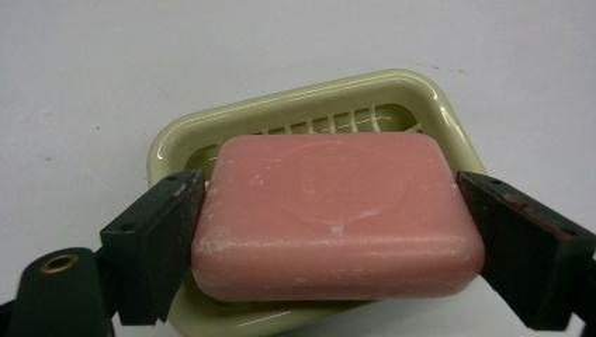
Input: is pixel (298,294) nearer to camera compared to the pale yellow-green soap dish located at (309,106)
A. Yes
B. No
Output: A. Yes
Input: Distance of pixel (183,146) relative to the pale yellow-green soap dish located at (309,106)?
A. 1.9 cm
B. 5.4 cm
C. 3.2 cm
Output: B. 5.4 cm
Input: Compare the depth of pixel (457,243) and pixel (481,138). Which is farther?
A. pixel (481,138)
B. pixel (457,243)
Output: A. pixel (481,138)
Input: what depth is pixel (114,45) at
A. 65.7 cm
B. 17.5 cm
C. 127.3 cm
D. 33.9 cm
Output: B. 17.5 cm
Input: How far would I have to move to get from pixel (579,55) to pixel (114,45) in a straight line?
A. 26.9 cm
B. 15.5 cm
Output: A. 26.9 cm
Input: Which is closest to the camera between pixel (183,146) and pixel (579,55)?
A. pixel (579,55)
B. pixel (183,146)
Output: B. pixel (183,146)
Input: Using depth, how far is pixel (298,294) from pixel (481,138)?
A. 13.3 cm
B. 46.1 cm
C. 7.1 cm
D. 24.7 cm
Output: A. 13.3 cm
